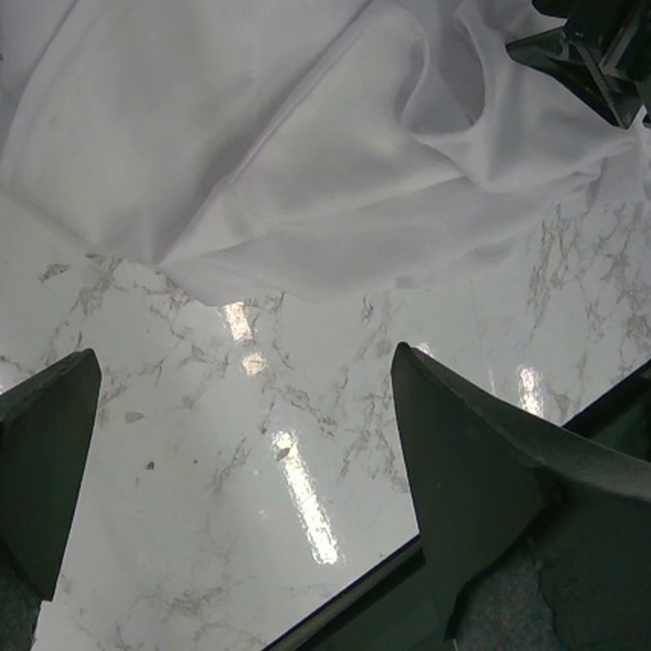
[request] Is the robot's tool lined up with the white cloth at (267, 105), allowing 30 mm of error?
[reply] nope
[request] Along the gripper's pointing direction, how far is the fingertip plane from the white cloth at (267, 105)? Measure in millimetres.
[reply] 185 mm
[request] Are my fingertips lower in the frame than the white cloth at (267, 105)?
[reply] yep
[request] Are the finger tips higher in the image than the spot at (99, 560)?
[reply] yep
